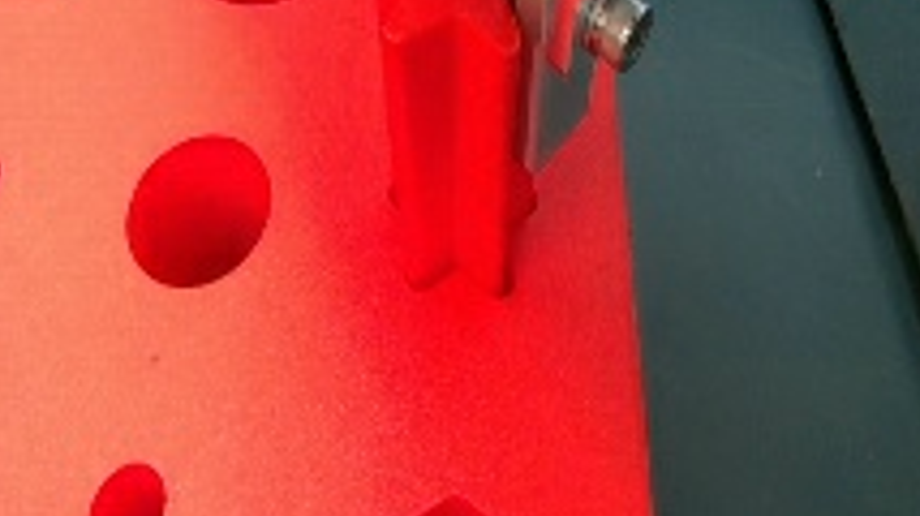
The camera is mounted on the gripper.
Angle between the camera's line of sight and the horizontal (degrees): 58
